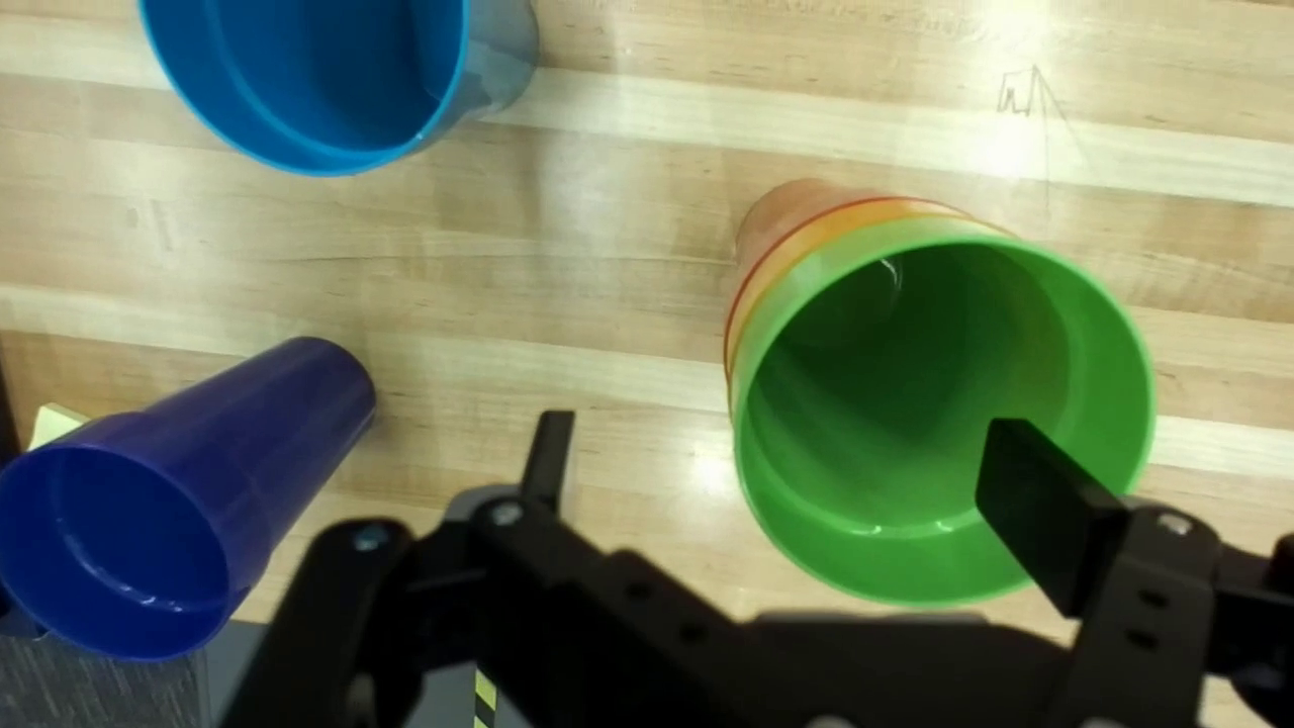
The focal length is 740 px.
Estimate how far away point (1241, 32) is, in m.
0.312
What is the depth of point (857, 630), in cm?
9.3
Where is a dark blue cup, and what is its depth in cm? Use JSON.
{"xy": [155, 504], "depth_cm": 31.5}
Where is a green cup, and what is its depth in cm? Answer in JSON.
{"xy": [932, 330], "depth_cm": 27.6}
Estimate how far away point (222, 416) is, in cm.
28.6
